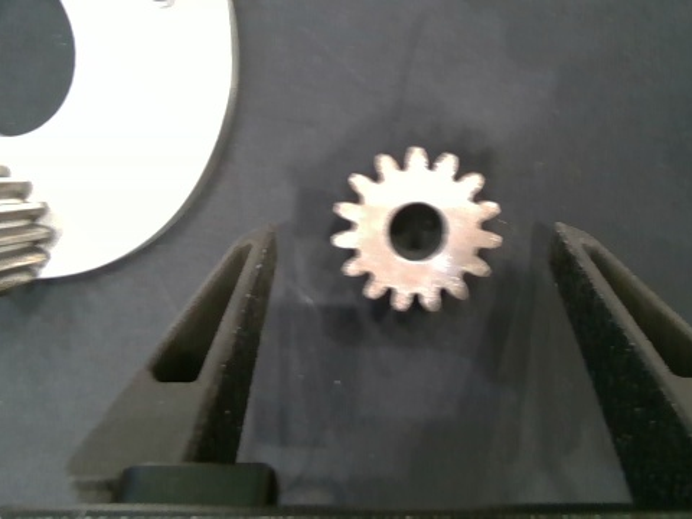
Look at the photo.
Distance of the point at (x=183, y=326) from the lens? 9.2 centimetres
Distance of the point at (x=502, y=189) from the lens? 13.7 centimetres
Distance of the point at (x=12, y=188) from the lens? 14.1 centimetres
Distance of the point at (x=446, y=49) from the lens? 13.2 centimetres
